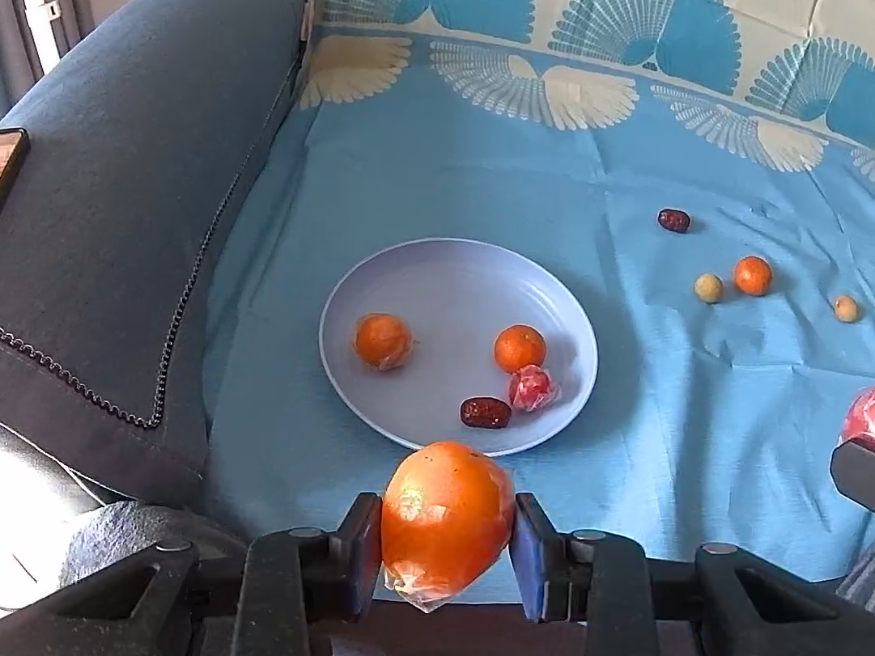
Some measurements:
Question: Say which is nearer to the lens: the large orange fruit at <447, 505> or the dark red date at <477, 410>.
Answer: large orange fruit

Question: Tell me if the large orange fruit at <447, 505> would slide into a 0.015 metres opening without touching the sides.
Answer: No.

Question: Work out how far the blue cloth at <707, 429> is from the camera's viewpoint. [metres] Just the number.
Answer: 0.42

